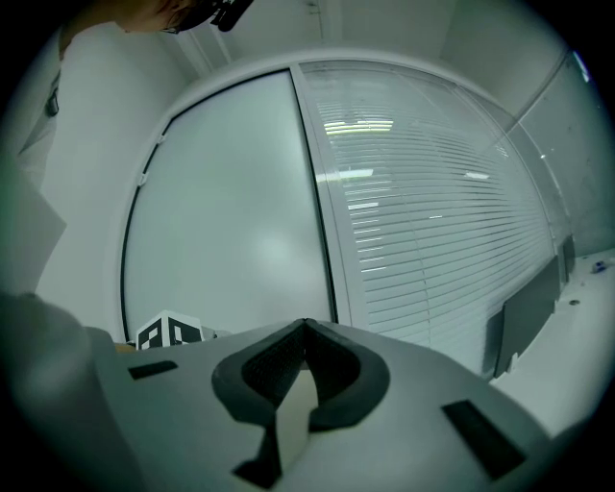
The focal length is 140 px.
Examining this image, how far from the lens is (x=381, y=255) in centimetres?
29.2

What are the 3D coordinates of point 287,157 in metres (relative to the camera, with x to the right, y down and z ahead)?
(-0.057, -0.262, 0.384)

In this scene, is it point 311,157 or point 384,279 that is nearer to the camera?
point 384,279

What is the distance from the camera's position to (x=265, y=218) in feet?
1.161

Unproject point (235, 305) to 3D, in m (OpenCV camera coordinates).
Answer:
(-0.176, 0.145, 0.322)

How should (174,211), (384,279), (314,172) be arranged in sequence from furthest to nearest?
(174,211)
(314,172)
(384,279)

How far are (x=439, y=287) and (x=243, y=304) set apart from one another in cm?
47.1

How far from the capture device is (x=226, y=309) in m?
0.322

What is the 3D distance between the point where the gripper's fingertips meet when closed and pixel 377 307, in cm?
23.5

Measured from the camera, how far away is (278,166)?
14.99 inches

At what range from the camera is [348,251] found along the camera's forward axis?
0.943ft

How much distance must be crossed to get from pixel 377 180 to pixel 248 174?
0.360 metres

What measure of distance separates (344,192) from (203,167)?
50.6cm

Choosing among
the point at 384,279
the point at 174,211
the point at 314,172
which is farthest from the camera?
the point at 174,211

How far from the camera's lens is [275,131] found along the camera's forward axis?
1.362ft

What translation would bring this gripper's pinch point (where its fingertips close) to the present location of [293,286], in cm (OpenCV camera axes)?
(-2.4, 3.8, 21.0)

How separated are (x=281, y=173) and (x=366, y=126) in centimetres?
32.0

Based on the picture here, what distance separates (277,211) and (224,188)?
201 mm

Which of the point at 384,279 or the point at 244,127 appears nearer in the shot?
the point at 384,279

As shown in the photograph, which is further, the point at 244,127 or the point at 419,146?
the point at 244,127

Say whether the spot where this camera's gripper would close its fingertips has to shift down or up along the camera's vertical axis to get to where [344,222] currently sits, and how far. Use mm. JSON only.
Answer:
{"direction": "up", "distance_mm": 104}

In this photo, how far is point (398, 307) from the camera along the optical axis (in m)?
0.267

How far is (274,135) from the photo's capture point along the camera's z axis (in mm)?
411

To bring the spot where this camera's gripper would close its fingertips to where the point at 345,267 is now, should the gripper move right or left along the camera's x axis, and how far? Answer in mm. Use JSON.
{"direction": "right", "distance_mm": 83}

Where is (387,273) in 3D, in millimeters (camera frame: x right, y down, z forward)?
(172, 58, 283)

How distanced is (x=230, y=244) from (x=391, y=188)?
43.7cm

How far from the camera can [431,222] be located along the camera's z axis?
11.60 inches
